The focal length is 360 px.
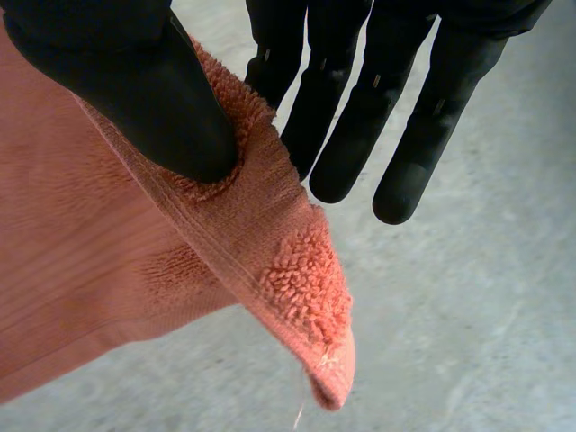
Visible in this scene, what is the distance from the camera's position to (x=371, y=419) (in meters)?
0.708

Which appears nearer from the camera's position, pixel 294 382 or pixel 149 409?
pixel 149 409

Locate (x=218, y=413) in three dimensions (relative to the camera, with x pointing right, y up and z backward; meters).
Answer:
(-0.110, -0.332, -0.582)

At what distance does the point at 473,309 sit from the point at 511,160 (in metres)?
0.384

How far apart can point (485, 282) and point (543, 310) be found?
0.236 m

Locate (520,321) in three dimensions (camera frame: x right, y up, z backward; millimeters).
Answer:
(599, -276, -892)

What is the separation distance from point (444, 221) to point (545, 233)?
36.4 cm

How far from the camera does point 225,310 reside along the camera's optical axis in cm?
59.3

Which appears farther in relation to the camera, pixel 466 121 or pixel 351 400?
pixel 466 121

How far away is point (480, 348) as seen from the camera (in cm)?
83.5

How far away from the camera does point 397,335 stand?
73.9cm

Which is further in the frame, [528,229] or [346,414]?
[528,229]

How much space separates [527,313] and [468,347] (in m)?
0.221

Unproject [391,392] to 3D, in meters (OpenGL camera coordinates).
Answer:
(0.220, -0.372, -0.729)

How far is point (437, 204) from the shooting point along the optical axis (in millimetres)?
792

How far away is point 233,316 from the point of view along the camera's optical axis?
1.960 ft

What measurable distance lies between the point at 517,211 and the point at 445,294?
12.31 inches

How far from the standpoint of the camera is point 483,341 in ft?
2.759

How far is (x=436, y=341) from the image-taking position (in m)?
0.781

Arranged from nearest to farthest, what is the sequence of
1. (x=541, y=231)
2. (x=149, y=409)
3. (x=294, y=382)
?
(x=149, y=409) < (x=294, y=382) < (x=541, y=231)

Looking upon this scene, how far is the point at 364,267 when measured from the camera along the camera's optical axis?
0.709 meters

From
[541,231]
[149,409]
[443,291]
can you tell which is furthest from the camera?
[541,231]

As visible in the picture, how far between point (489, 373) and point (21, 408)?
934mm
